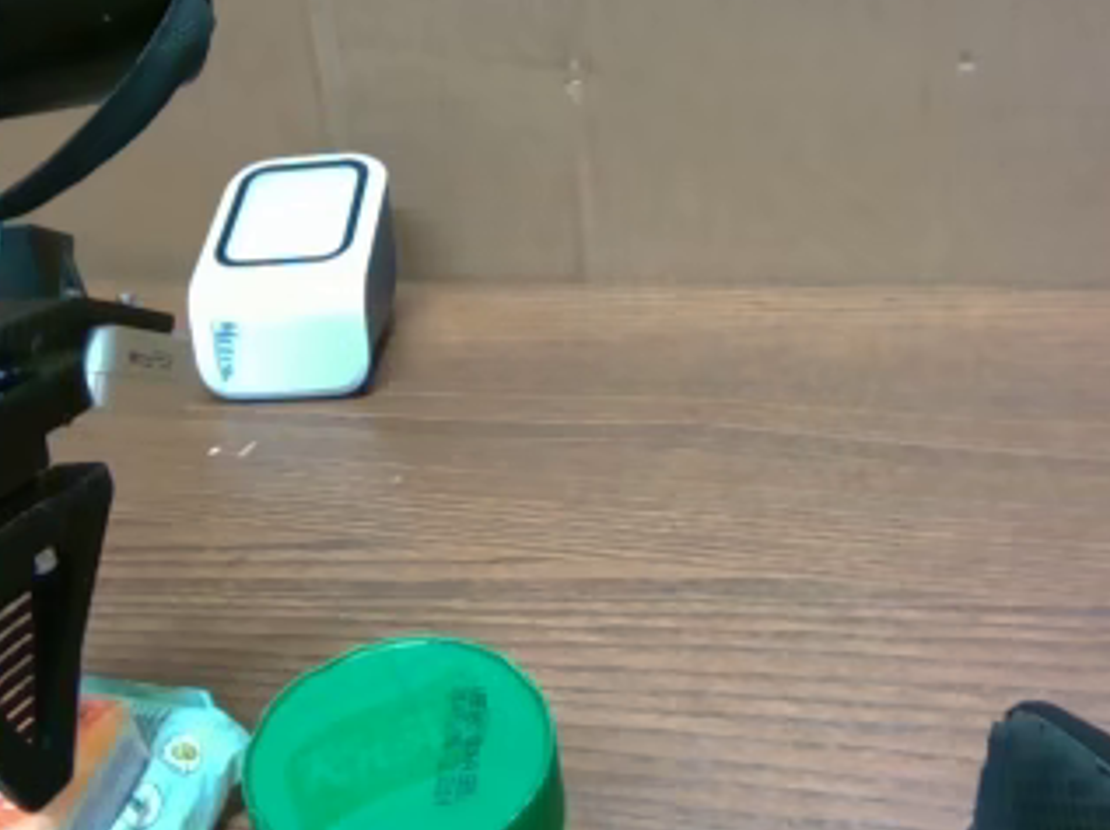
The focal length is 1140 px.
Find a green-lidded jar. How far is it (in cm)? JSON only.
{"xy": [400, 768], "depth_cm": 23.0}
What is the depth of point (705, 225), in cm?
61.7
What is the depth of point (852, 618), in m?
0.372
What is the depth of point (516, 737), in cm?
23.3
